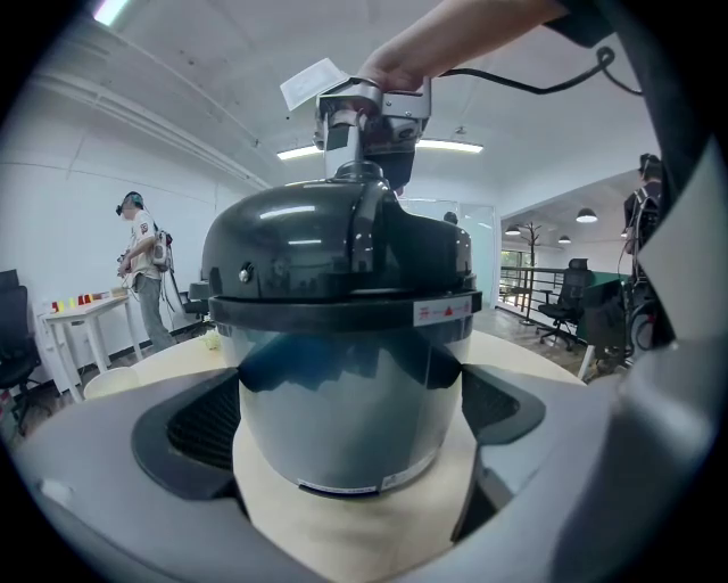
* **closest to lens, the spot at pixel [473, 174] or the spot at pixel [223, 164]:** the spot at pixel [223, 164]
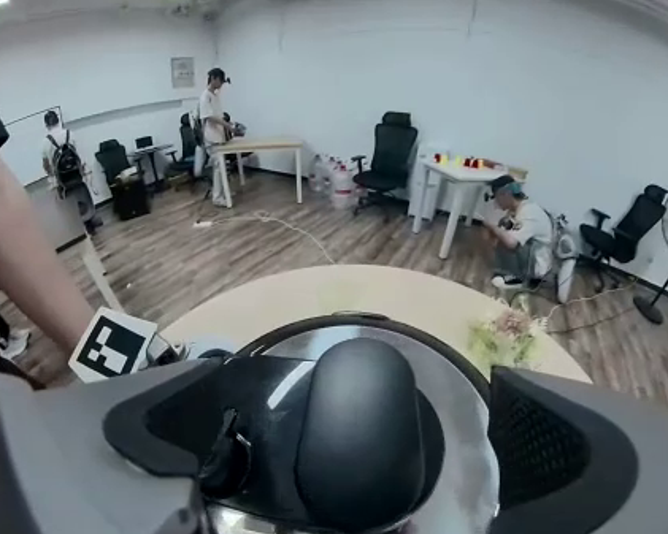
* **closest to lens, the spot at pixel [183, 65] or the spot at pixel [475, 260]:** the spot at pixel [475, 260]
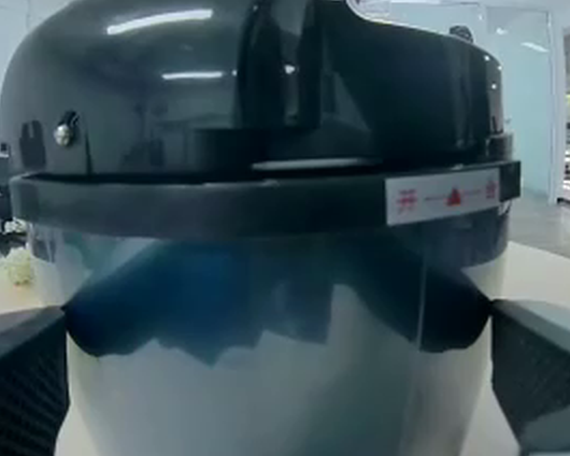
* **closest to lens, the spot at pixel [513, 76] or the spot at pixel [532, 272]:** the spot at pixel [532, 272]
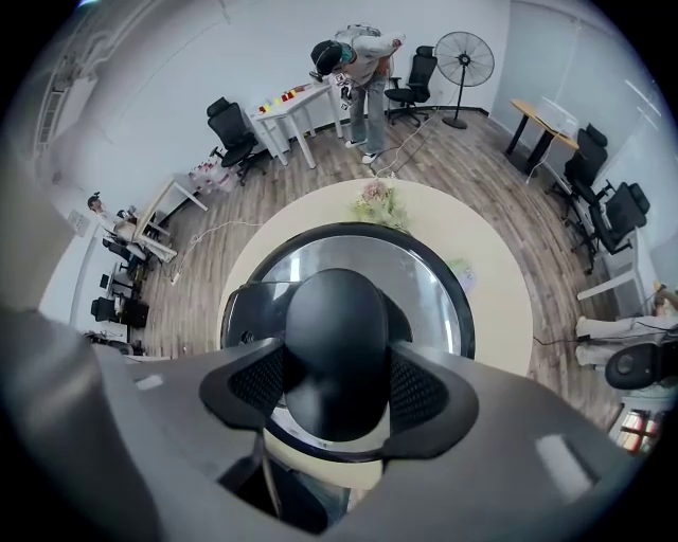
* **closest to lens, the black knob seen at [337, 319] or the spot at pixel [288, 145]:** the black knob seen at [337, 319]
